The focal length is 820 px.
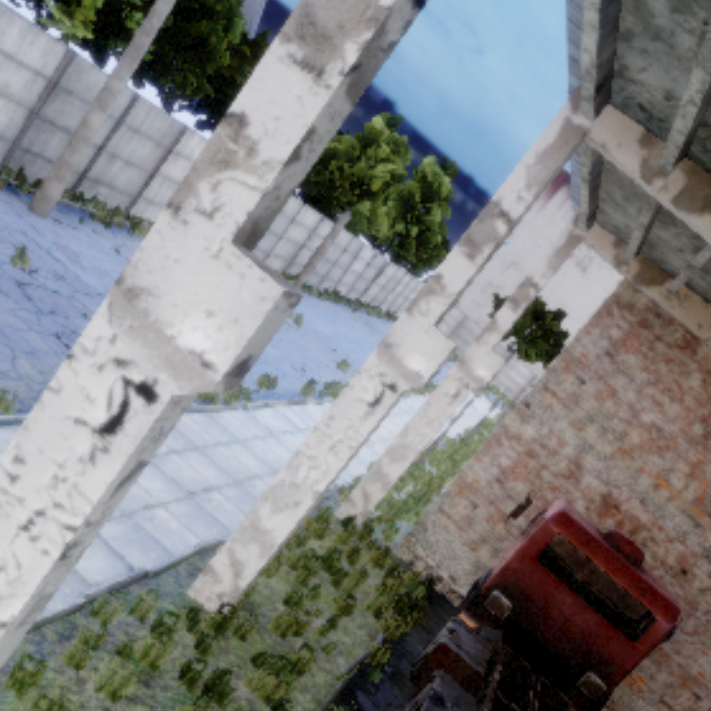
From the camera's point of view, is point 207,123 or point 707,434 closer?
point 707,434

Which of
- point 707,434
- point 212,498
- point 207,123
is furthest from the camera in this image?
point 207,123

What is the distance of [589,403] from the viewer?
1706 cm

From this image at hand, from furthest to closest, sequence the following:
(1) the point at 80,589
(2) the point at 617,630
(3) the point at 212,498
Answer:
(3) the point at 212,498 > (2) the point at 617,630 > (1) the point at 80,589

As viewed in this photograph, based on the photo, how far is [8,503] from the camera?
4.69m

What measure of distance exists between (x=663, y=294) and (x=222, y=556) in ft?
33.4

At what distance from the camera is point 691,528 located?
1638 centimetres

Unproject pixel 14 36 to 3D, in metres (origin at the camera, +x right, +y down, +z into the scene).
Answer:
(-7.80, -7.01, 21.36)

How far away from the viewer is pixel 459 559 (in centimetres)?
1763

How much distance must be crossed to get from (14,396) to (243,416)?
771 cm

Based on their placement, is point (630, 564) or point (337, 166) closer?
point (630, 564)

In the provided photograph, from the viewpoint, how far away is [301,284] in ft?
143

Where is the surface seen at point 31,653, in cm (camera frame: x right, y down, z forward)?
(-326, 303, 801)

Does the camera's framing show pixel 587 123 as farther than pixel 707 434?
No

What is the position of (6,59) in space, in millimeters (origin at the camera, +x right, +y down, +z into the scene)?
(-8104, -6590, 21581)

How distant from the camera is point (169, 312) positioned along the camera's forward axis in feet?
14.6

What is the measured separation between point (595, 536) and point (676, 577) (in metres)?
4.33

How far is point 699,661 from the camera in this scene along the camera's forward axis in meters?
16.2

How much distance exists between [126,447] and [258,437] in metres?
14.5

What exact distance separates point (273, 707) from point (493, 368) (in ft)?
30.1

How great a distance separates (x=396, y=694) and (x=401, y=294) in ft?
181

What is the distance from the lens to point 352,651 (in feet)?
41.0

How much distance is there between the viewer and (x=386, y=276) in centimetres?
5891
